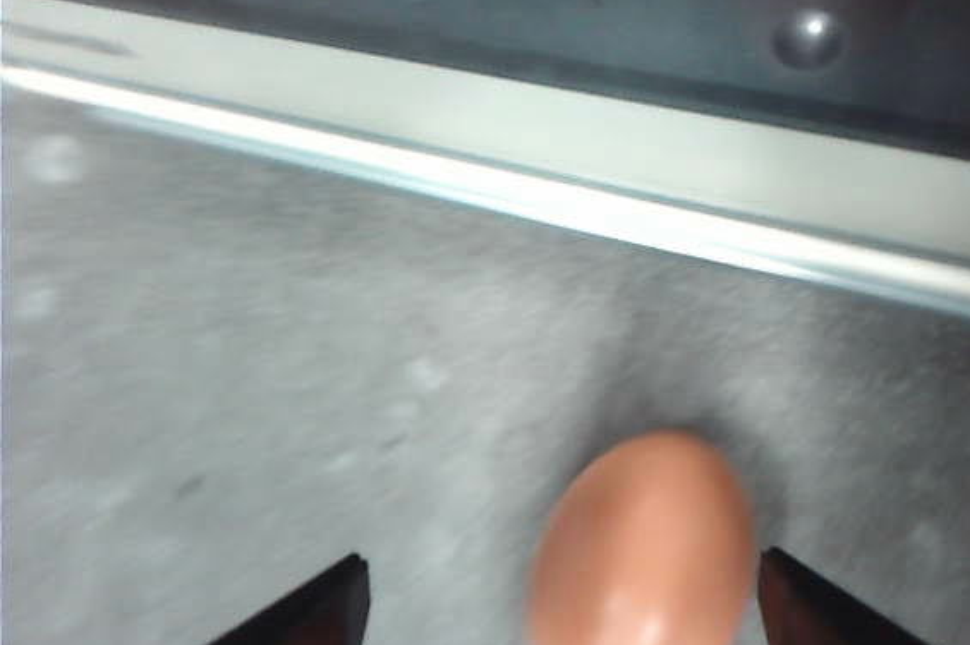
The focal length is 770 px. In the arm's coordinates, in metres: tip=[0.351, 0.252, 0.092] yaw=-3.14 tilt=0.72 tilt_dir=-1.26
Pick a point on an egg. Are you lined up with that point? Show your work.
Egg: pixel (642, 578)
Going straight down, the gripper lands at: (602, 586)
Error right in the image ≈ 0.008 m
Error up in the image ≈ 0.002 m
Image right, in the arm's axes = (cos(yaw), sin(yaw)) = (cos(-3.14), sin(-3.14)) = (-1.000, -0.002)
Image up, in the arm's axes = (-sin(yaw), cos(yaw)) = (0.002, -1.000)
Move = error right × image right + error up × image up = 0.008 × (-1.000, -0.002) + 0.002 × (0.002, -1.000) = (-0.008, -0.002) m
Goal = tip + move = (0.351, 0.252) + (-0.008, -0.002) = (0.343, 0.250) m
Distance to move = √((-0.008)² + (-0.002)²) = 0.008 m
Lined up (within 0.02 m)? 0.008 < 0.02, so yes
